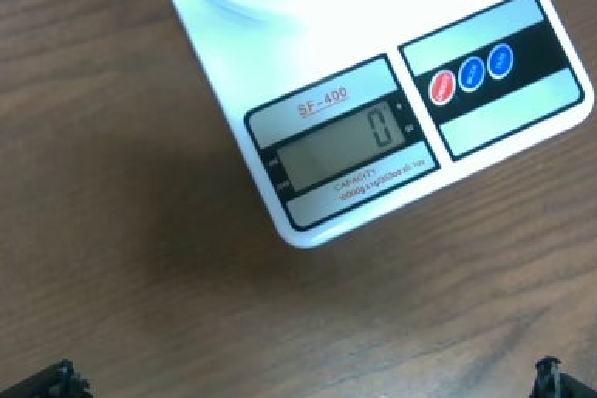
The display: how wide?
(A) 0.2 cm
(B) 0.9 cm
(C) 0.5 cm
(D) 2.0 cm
D
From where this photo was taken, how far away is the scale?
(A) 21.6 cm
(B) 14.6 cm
A
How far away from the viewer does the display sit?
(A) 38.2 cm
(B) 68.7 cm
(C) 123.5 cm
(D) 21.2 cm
D
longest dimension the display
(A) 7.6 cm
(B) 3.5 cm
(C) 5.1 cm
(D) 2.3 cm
C
